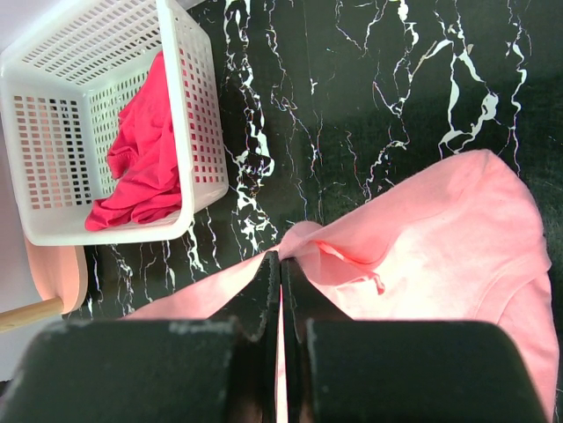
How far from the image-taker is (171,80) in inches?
11.83

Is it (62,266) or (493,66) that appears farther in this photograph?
(62,266)

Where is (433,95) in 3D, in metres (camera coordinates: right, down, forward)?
(0.126, -0.101, 0.290)

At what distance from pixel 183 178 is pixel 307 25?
196 millimetres

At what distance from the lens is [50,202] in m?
0.504

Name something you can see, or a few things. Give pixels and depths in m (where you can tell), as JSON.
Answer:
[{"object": "basket", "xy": [189, 115], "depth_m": 0.329}, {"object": "cloth", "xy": [440, 229]}]

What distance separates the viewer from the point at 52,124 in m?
0.510

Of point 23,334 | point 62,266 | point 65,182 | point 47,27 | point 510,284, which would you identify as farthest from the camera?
point 23,334

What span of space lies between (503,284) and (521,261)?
0.022 metres

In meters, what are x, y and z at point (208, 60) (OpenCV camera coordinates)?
(-0.086, -0.175, 0.388)

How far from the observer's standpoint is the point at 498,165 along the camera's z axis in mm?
247

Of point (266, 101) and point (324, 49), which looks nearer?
point (324, 49)

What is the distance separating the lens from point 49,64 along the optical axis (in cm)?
47.1

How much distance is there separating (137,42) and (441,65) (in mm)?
354

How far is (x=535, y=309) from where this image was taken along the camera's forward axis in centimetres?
26.3

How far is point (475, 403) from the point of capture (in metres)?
0.030

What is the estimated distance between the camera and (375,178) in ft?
1.066
